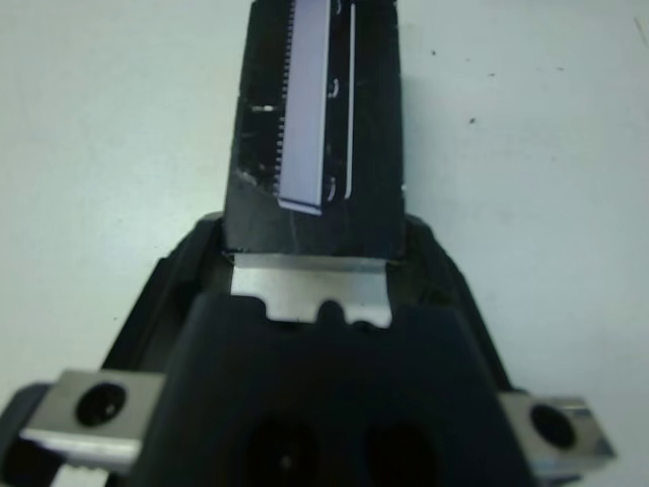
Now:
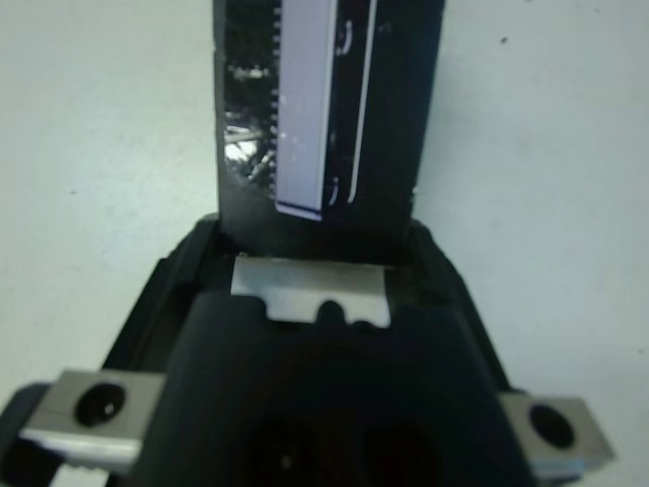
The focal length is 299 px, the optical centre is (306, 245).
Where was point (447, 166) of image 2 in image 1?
[442, 224]
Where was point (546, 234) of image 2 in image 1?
[544, 277]
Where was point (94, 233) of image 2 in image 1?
hidden
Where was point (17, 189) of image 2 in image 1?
[75, 291]
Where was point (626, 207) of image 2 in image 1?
[620, 242]
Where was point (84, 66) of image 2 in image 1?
[121, 181]
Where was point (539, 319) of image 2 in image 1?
[550, 358]
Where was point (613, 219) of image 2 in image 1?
[608, 256]
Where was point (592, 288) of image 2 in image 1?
[597, 324]
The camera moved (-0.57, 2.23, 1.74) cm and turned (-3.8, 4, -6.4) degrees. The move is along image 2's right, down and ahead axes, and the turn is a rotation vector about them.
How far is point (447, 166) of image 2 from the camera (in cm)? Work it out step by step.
Same point in image 1: (442, 224)
Lens distortion: small
Without the rotation = (442, 224) rotated by (3.8, -4, 6.4) degrees = (421, 219)
Disparity in y = 219 − 166 = 53 px
Pixels from centre = 219 − 245 = -26 px
Depth = (focal length × move down − pixels from centre × move ahead) / disparity = (299 × 2.23 − (-26) × 1.74) / 53 = (666.77 − (-45.24)) / 53 = 712.01 / 53 = 13.4 cm
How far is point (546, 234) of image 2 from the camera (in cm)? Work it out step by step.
Same point in image 1: (544, 277)
Lens distortion: small
Without the rotation = (544, 277) rotated by (3.8, -4, 6.4) degrees = (507, 280)
Disparity in y = 280 − 234 = 46 px
Pixels from centre = 280 − 245 = 35 px
Depth = (focal length × move down − pixels from centre × move ahead) / disparity = (299 × 2.23 − 35 × 1.74) / 46 = (666.77 − 60.9) / 46 = 605.87 / 46 = 13.2 cm
